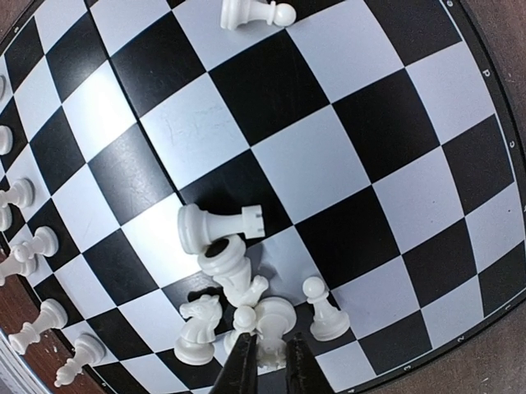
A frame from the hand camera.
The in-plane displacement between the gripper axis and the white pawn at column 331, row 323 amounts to 2.2 cm right and 0.5 cm up.
